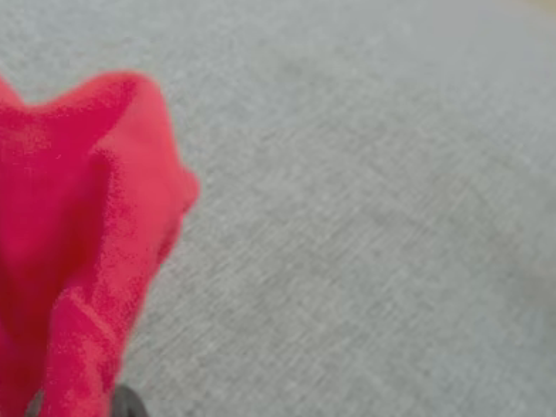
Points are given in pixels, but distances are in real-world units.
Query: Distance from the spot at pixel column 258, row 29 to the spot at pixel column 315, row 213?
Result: Roughly 4.7 in.
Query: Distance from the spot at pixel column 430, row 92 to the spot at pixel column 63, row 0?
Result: Roughly 5.7 in.
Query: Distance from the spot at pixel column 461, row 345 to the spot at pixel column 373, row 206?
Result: Roughly 2.0 in.
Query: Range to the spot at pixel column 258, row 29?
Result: 11.7 in.
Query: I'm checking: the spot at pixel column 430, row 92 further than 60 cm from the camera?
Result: no
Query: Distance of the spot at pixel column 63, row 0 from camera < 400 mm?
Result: yes
